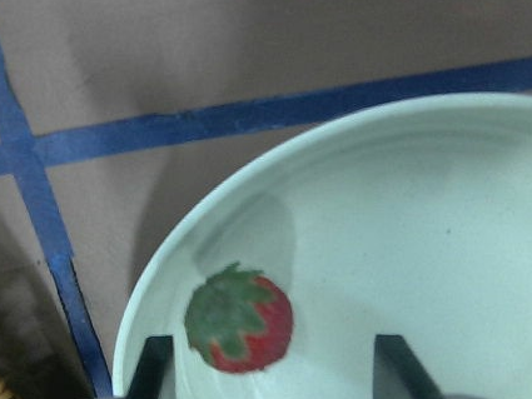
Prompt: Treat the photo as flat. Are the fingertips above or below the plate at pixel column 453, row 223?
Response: below

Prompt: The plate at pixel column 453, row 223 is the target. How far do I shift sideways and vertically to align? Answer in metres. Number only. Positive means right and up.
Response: 0.056, 0.032

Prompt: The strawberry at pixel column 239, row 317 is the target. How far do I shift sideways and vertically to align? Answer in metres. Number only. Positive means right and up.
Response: -0.010, 0.009

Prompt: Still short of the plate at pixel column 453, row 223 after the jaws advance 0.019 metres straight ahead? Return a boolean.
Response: true

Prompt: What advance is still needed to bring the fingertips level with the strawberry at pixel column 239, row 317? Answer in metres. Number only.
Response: 0.011

